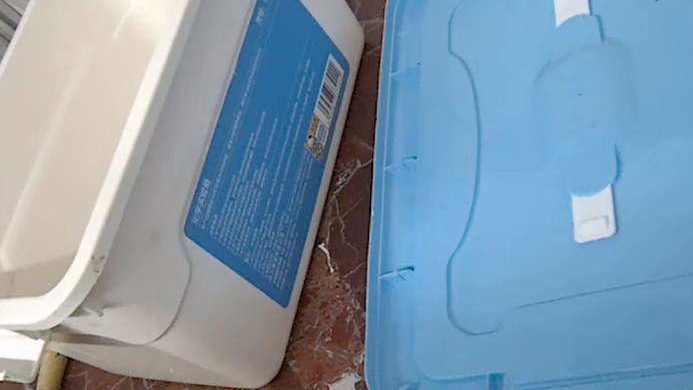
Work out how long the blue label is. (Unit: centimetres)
17.8 cm
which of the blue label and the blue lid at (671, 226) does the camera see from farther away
the blue label
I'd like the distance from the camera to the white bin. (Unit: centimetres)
32.6 cm
